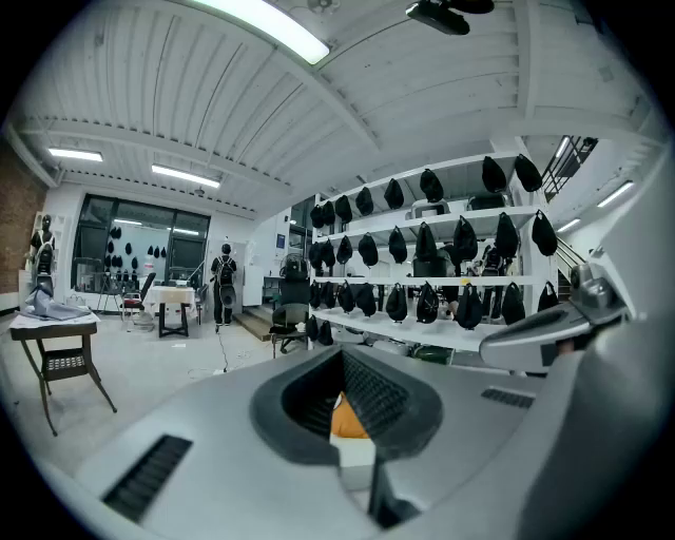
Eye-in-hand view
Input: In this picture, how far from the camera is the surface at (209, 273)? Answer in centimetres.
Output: 289.1
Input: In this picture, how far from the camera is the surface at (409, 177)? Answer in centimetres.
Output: 109.8
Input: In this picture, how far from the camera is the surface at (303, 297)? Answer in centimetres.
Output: 241.4
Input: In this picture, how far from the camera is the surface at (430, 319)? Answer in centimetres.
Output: 89.6
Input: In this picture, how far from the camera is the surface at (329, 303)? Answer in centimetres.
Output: 141.3
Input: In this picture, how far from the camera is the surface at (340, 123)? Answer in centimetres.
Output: 154.3
